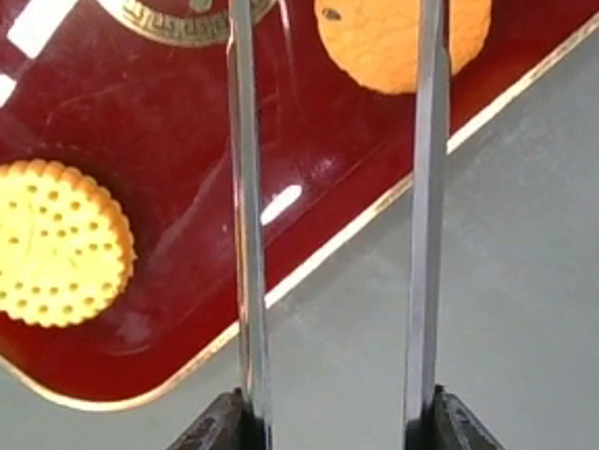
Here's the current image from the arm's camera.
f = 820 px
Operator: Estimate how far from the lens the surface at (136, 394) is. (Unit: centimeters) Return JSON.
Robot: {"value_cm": 23.9}
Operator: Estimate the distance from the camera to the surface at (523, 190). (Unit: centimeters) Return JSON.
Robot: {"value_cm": 23.2}
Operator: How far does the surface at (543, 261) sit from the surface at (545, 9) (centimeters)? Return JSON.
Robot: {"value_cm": 7.3}
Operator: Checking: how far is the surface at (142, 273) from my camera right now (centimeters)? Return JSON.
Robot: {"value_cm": 24.4}
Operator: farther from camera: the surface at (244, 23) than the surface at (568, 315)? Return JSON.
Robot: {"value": false}
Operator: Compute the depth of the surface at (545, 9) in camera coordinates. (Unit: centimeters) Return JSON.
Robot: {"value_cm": 20.8}
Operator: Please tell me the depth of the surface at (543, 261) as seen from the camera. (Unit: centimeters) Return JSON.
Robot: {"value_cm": 23.9}
